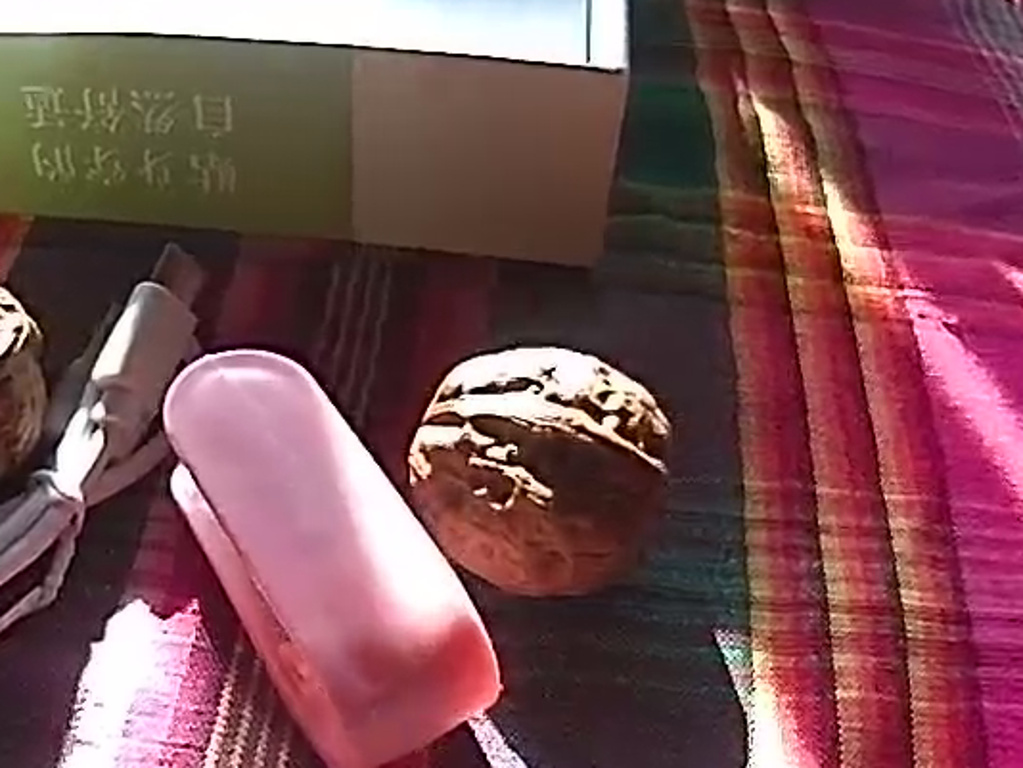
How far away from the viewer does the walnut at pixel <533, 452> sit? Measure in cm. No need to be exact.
about 13 centimetres

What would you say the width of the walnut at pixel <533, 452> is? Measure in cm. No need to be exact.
about 3 centimetres

